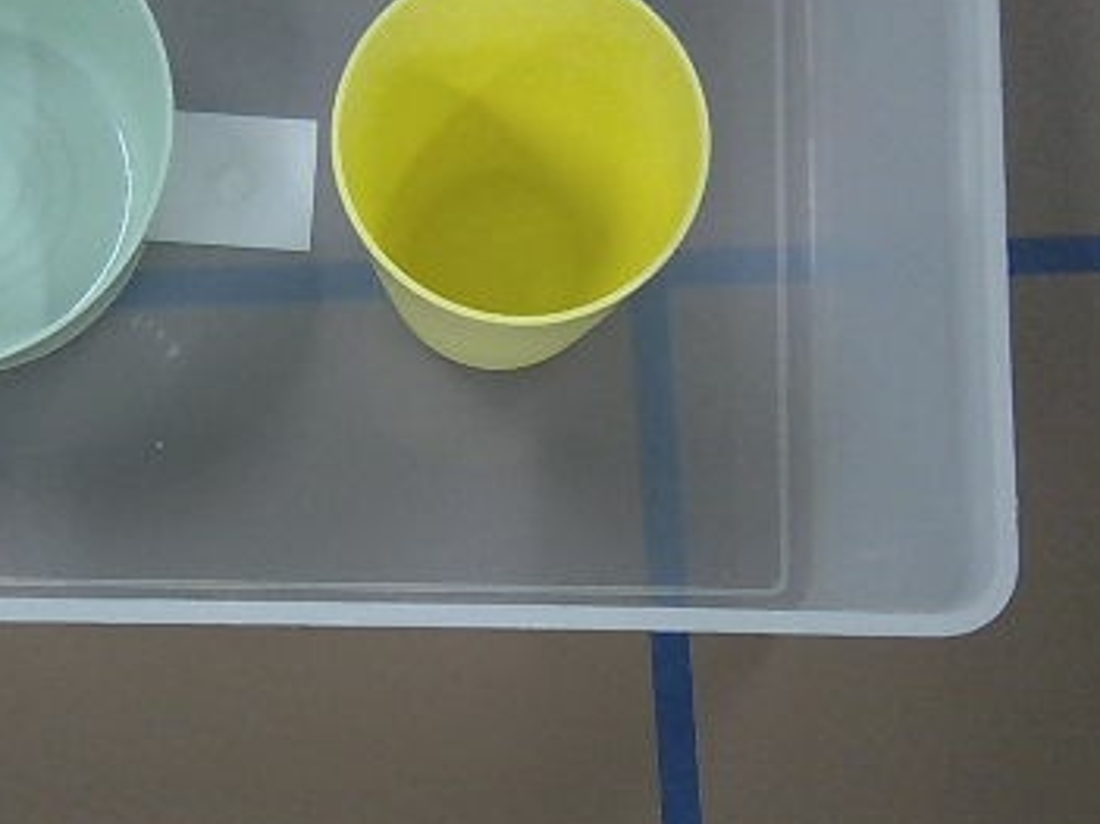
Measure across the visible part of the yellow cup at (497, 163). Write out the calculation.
Real span: about 8.5 cm
Opposite edges: (359, 240), (688, 57)
Span in pixels = sqrt((688 - 359)^2 + (240 - 57)^2) = 376 px
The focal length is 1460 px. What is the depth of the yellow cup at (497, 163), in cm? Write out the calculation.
Distance = focal length * real span / span in pixels = 1460 * 8.5 / 376 = 33.0 cm
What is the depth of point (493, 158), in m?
0.36
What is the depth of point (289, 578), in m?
0.37
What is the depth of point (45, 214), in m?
0.37
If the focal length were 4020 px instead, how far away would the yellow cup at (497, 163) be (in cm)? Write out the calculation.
Distance = focal length * real span / span in pixels = 4020 * 8.5 / 376 = 90.9 cm
